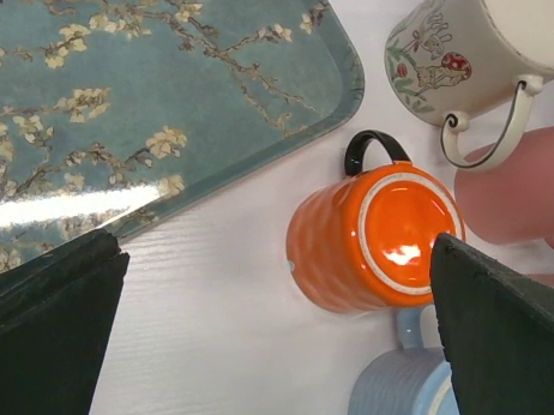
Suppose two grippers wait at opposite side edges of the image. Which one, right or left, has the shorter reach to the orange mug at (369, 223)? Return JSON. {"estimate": "right"}
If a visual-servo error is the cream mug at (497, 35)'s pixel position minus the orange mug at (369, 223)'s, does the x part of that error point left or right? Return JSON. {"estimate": "right"}
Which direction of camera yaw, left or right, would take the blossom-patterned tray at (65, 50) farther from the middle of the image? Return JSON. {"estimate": "right"}
